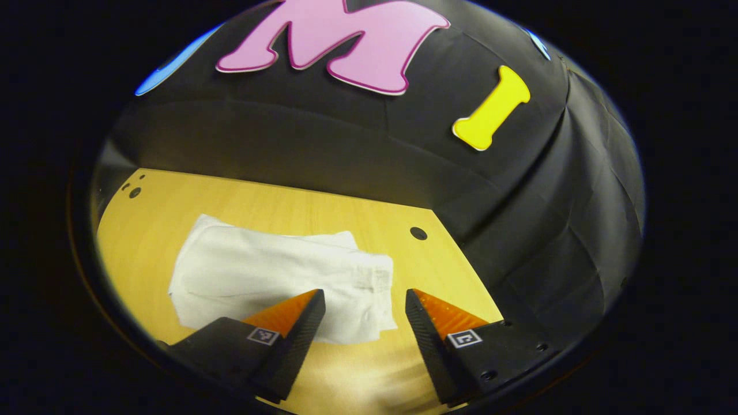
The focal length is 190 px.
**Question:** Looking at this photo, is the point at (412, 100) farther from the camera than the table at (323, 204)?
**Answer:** no

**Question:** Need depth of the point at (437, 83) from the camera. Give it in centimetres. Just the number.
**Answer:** 24.5

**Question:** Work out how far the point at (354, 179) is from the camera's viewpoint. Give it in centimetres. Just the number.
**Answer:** 42.4

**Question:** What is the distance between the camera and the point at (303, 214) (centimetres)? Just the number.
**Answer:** 38.1

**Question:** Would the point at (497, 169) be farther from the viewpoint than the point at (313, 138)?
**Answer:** yes

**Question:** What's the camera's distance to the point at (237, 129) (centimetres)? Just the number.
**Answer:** 25.1

